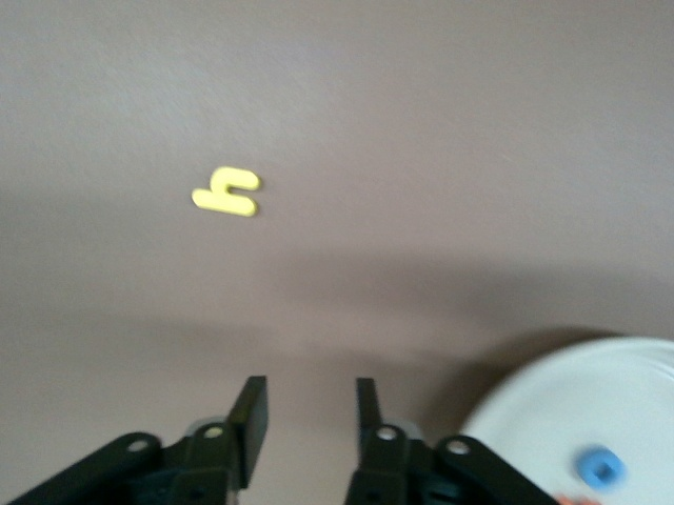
The beige plate at (590,405) is at a depth of 24.1 centimeters.
In the wrist camera view, aligning the jaws with the beige plate at (590,405) takes a move of 16.1 centimeters to the right and 4.0 centimeters down.
